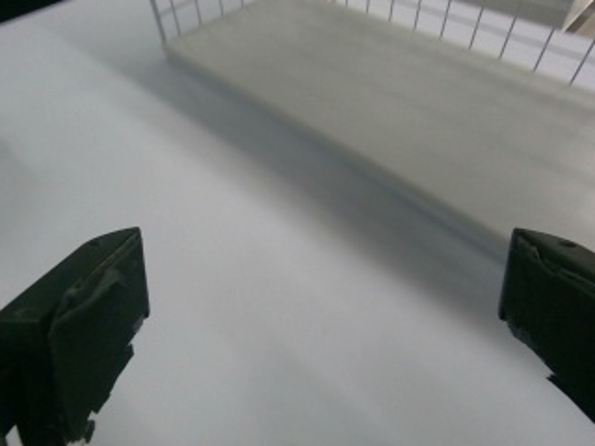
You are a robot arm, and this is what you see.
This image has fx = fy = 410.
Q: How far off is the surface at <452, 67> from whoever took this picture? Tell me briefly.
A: 30.1 centimetres from the camera.
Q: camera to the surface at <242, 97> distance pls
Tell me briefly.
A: Approximately 30.2 centimetres.
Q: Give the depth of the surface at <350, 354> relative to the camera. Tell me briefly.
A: Close to 18.7 centimetres.
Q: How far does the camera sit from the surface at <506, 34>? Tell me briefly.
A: Around 36.2 centimetres.
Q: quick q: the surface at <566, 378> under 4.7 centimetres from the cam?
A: no
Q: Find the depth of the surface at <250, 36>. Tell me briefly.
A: Depth: 34.7 centimetres.
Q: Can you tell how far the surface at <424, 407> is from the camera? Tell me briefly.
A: Around 17.2 centimetres.
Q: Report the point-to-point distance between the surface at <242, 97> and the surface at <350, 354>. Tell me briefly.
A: Approximately 20.3 centimetres.
